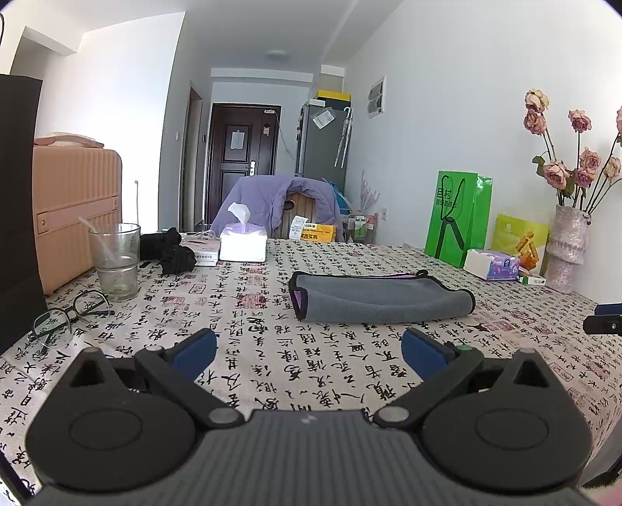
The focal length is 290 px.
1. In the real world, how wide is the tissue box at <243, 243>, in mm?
Maybe 100 mm.
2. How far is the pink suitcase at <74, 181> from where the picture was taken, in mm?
357 mm or so.
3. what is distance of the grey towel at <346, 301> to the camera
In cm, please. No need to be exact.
Depth: 40 cm.
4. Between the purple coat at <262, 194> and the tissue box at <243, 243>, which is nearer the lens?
The tissue box is closest.
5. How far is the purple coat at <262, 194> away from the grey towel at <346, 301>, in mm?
The distance is about 929 mm.
